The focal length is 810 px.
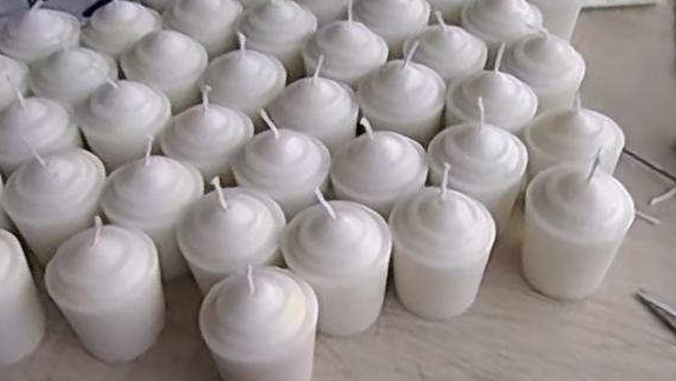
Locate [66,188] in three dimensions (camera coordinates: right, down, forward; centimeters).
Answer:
(-15.4, -0.1, 46.2)

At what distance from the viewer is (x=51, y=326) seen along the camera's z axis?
48.0cm

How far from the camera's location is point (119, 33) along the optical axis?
58.5cm

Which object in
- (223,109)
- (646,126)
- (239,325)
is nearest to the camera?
(239,325)

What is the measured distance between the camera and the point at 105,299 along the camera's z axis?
418 millimetres

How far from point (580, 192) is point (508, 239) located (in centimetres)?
7.9

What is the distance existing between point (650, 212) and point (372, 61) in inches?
8.21

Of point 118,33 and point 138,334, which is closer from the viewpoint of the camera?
point 138,334

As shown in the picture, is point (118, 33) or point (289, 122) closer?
point (289, 122)

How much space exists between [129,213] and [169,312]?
0.205ft

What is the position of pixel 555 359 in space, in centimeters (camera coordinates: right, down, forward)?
(12.0, 9.3, 44.6)

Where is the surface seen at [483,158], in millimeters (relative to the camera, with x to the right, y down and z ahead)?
(84, -19, 464)

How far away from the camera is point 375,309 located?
462 millimetres

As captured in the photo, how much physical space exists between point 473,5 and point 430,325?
0.815 ft

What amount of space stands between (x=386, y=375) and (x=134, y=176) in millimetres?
180

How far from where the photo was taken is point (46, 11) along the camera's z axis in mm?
584

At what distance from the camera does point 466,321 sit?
46.7 cm

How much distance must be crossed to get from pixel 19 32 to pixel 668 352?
0.479 metres

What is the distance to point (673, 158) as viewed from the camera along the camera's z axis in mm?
559

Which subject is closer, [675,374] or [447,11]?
[675,374]

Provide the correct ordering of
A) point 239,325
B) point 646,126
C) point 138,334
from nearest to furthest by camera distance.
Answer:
point 239,325
point 138,334
point 646,126

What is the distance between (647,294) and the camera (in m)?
0.475

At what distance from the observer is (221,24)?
1.920ft
